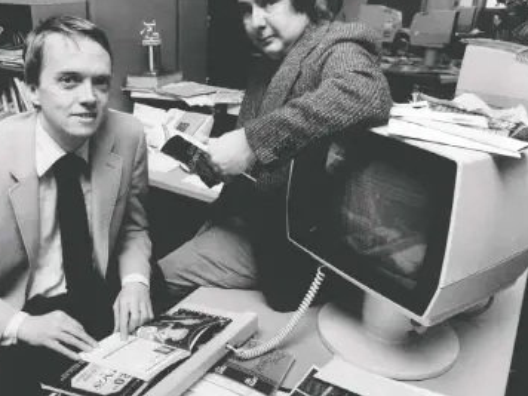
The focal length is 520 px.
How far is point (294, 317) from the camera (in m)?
1.15
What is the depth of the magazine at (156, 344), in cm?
108.7
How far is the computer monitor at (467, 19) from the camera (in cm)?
532.4
